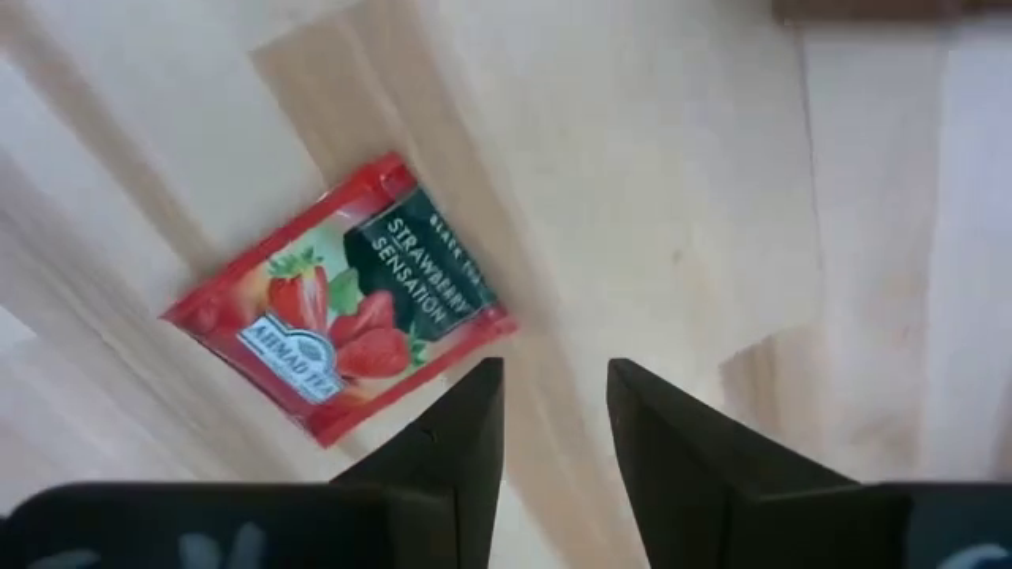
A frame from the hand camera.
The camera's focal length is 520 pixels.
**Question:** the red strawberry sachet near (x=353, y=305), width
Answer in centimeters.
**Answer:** 7.4 cm

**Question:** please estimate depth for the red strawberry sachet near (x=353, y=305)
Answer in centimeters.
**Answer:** 14.7 cm

